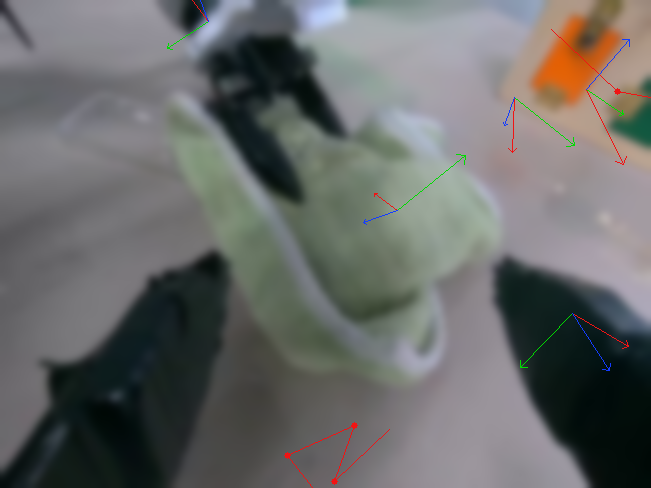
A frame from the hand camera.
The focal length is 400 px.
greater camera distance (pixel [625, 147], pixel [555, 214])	Pixel [625, 147]
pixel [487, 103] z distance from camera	42 cm
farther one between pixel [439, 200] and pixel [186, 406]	Pixel [439, 200]
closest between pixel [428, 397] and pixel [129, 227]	Pixel [428, 397]
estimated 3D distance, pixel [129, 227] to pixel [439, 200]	15 cm
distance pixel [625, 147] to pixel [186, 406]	46 cm
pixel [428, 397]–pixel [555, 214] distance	21 cm
